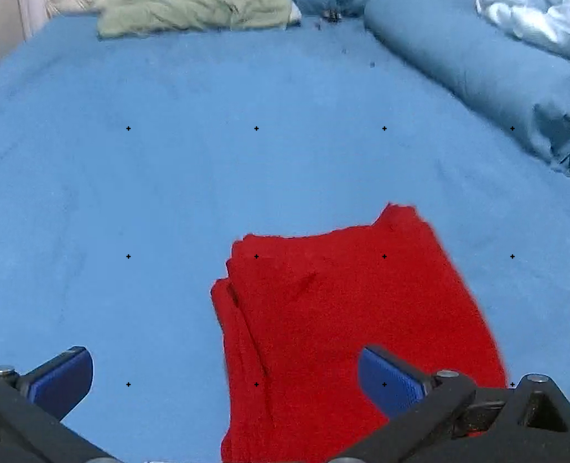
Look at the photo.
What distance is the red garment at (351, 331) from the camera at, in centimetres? 30.0 centimeters.
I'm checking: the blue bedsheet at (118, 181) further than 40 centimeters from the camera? Yes.
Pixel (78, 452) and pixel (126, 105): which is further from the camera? Pixel (126, 105).
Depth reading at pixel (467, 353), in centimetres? 28.7 centimeters.
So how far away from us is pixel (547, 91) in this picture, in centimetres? 58.5 centimeters.
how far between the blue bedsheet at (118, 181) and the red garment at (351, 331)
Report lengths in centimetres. 33.8 centimeters.
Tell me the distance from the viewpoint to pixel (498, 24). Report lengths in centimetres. 77.5 centimeters.
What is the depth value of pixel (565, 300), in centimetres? 39.1 centimeters.
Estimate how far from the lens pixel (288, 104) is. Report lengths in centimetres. 71.0 centimeters.
